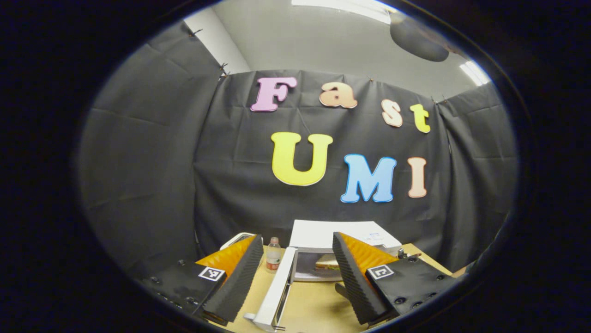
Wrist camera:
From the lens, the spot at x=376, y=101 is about 33.6 in away.
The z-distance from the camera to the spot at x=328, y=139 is 32.6 in.
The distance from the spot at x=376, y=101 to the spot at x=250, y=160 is 39.0 in.
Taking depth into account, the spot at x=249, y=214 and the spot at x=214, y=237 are 13.9 in apart.
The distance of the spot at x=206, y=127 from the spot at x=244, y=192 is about 21.4 in.
